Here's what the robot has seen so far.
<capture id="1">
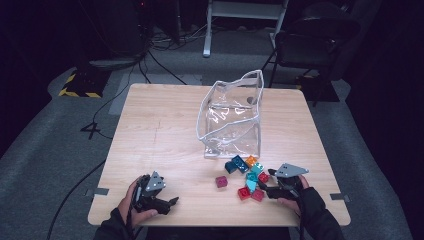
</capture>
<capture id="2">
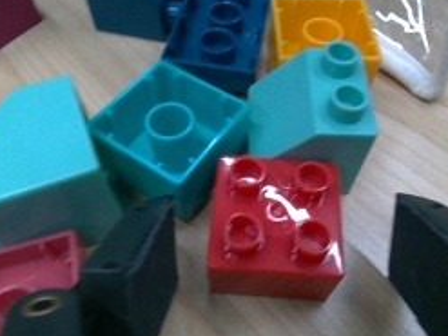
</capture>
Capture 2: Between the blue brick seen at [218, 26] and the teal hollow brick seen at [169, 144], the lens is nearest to the teal hollow brick.
